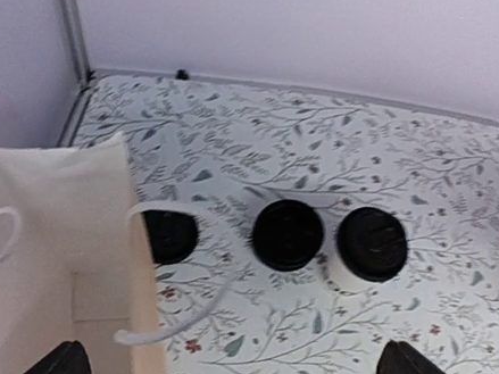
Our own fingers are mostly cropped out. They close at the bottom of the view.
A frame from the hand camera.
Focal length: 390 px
Query: Is the gripper to the left of the brown paper bag located at (56, 301) in the image?
A. Yes
B. No
Result: B. No
Query: What's the approach-axis offset to the brown paper bag located at (56, 301) from the fingertips?
A. 8.8 inches
B. 14.7 inches
C. 5.3 inches
Result: A. 8.8 inches
